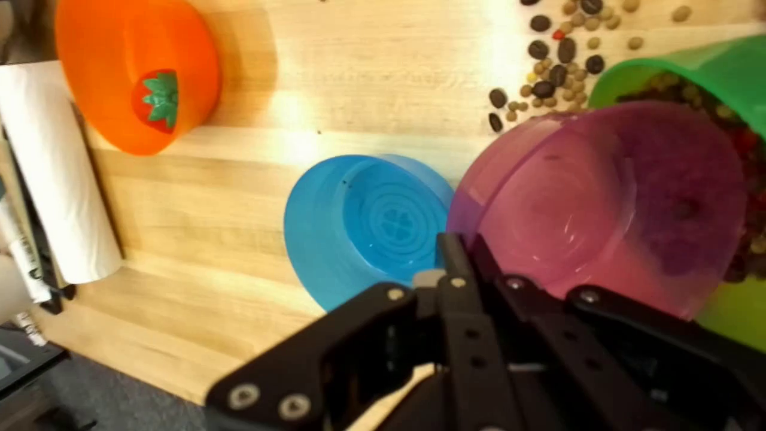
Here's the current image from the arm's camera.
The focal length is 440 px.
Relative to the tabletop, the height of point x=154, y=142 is 39 millimetres.
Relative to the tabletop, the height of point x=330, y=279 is 26 millimetres.
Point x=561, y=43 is 0 millimetres above the tabletop.
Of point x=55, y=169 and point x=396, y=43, point x=396, y=43 is lower.
